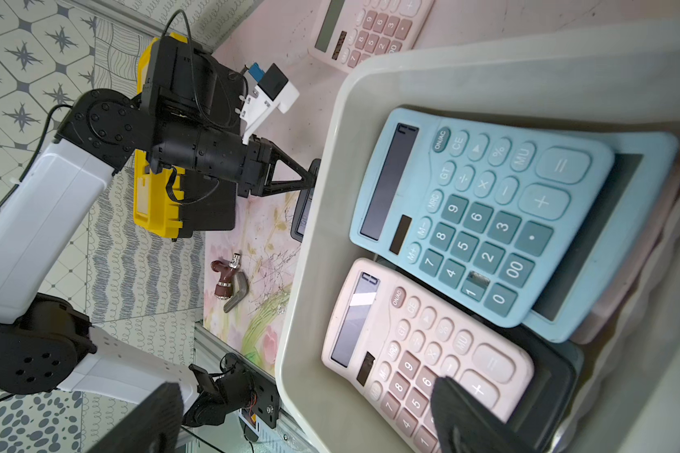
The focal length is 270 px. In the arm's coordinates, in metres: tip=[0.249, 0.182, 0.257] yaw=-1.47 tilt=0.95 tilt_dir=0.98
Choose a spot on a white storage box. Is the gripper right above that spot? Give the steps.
White storage box: pixel (615, 77)
Spot straight below the gripper: (461, 326)
Gap right in the image ≈ 0.082 m
Gap up in the image ≈ 0.121 m
Image right, in the arm's axes = (cos(yaw), sin(yaw)) = (cos(-1.47), sin(-1.47)) = (0.101, -0.995)
Image up, in the arm's axes = (-sin(yaw), cos(yaw)) = (0.995, 0.101)
Move = gap right × image right + gap up × image up = 0.082 × (0.101, -0.995) + 0.121 × (0.995, 0.101) = (0.129, -0.069) m
Target = tip + move = (0.249, 0.182) + (0.129, -0.069) = (0.378, 0.113) m
Length of the move = √(0.129² + (-0.069)²) = 0.146 m
Lined up (within 0.02 m)? 0.146 ≥ 0.02, so no
